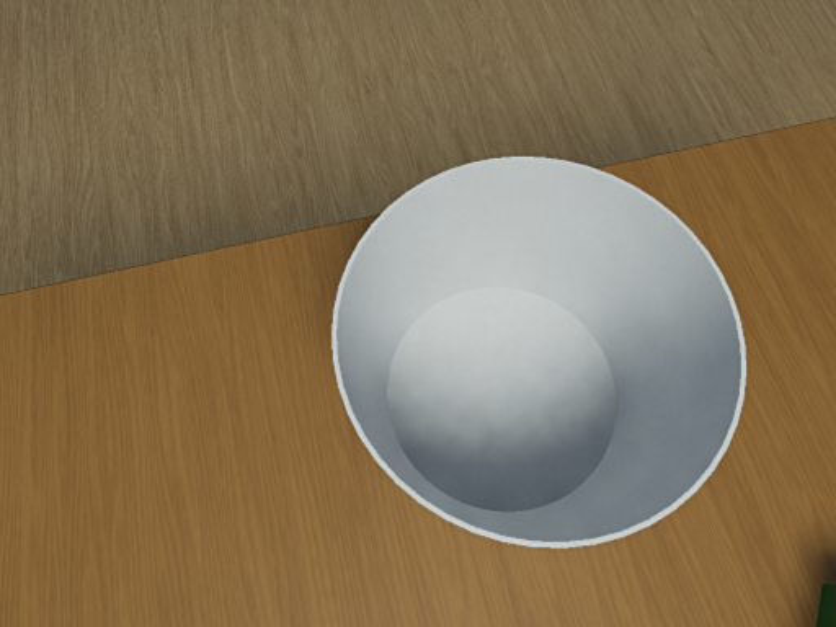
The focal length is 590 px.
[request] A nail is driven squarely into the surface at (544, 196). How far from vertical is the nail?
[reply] 82°.
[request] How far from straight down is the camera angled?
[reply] 22°.
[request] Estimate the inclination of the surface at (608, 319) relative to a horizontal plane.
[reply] 80°.
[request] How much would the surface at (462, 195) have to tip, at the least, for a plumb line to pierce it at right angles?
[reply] 82°.
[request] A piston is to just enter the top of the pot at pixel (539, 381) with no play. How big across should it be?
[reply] 16.7 cm.
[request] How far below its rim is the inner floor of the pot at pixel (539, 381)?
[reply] 10.7 cm.
